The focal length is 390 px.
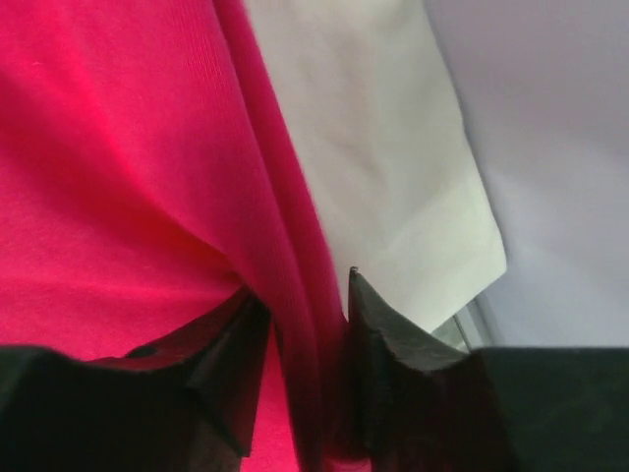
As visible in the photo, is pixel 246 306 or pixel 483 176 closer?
pixel 246 306

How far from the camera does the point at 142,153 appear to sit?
0.118 metres

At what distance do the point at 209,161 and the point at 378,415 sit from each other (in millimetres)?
81

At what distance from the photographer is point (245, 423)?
0.103 m

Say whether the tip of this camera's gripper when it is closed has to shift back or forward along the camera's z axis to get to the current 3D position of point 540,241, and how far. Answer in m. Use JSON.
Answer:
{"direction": "forward", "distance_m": 0.020}

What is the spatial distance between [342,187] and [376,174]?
0.016m

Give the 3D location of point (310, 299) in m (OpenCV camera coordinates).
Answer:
(-0.004, 0.020, 0.116)

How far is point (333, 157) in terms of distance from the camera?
149 mm

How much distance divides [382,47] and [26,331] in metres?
0.161

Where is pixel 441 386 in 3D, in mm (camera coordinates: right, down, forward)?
(13, 17, 43)

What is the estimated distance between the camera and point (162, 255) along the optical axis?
5.29 inches

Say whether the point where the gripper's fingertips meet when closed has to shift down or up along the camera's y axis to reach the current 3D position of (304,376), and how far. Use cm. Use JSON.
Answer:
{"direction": "down", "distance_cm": 2.2}

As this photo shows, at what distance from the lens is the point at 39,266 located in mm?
128

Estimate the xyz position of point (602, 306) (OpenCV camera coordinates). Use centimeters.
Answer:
(11.6, 3.0, 15.8)

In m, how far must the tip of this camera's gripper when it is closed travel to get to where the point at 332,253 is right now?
0.019

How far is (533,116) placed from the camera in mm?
129

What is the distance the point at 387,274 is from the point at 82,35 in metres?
0.140

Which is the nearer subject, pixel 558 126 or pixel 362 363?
pixel 362 363

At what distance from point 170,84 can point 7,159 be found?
0.058 m

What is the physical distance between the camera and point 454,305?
19.8 cm

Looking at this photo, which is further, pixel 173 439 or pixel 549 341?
pixel 549 341

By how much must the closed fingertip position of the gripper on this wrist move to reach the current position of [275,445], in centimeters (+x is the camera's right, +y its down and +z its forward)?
(-1.3, 6.6, 0.4)

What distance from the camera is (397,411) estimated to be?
5.7 centimetres

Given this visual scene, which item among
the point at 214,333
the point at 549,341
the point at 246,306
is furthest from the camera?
the point at 549,341

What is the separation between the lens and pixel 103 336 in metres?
0.137

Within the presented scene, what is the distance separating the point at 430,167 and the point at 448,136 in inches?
0.59

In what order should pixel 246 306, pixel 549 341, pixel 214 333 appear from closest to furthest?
pixel 214 333 → pixel 246 306 → pixel 549 341
